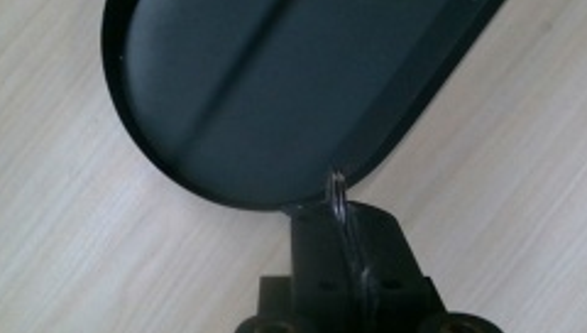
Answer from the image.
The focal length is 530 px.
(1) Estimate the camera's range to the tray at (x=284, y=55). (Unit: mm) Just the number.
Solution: 281
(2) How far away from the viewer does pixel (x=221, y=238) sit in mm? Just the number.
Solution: 281
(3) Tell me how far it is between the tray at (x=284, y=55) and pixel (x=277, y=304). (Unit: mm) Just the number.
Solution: 208
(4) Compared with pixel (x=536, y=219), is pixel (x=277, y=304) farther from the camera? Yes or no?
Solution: No.
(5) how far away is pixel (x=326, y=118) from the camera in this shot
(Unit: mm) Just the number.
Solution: 284
